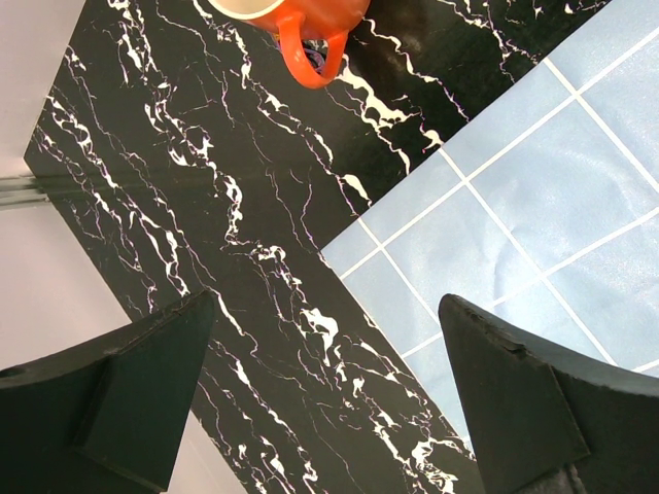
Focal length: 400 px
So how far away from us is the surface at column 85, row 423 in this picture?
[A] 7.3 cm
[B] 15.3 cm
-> [A] 7.3 cm
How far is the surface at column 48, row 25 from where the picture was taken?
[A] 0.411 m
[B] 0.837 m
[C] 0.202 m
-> [A] 0.411 m
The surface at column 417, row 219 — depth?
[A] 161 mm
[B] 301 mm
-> [B] 301 mm
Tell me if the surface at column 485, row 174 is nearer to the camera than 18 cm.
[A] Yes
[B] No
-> [B] No
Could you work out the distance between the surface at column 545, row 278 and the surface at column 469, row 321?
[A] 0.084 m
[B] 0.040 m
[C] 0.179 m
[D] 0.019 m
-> [C] 0.179 m
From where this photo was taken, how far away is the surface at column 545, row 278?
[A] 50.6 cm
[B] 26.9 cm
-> [B] 26.9 cm
